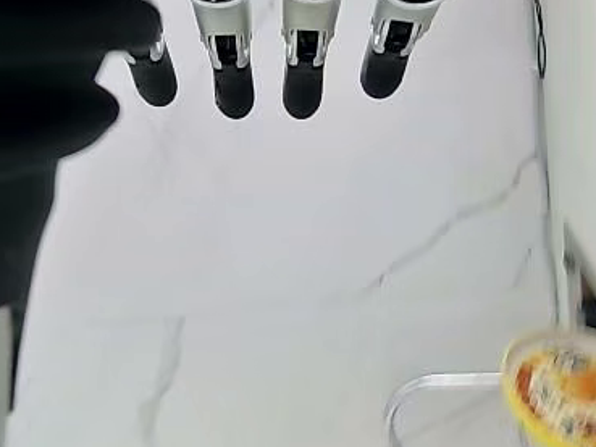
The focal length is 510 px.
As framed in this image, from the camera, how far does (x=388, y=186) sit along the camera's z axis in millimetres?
822

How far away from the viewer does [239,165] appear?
2.776 ft

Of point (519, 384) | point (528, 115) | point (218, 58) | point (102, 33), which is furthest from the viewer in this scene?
point (528, 115)

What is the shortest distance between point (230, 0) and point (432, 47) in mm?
655

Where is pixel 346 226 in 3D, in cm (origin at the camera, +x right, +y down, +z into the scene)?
(8.1, 0.5, 87.6)

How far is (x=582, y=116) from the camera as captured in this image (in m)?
0.592

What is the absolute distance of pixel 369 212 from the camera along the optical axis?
0.852m

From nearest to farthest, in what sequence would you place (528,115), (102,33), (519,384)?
1. (102,33)
2. (519,384)
3. (528,115)

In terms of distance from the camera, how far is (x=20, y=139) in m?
0.053

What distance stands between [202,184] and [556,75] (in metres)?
0.555

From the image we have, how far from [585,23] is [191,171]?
0.599 metres

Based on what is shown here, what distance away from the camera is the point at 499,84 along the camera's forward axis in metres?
0.718

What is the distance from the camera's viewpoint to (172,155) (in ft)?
2.820

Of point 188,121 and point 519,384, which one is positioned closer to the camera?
point 519,384

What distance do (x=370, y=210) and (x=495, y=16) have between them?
0.337 m

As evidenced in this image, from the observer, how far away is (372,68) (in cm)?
20.5

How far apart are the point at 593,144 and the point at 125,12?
23.96 inches

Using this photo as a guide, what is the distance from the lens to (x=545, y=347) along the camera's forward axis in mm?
629

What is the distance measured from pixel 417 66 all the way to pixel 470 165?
0.171 meters

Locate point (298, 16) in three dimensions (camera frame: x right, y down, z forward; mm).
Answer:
(0, -66, 157)

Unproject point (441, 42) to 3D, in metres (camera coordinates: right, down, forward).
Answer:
(0.199, -0.251, 0.706)

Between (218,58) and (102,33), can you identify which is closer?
(102,33)

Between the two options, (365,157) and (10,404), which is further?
(365,157)
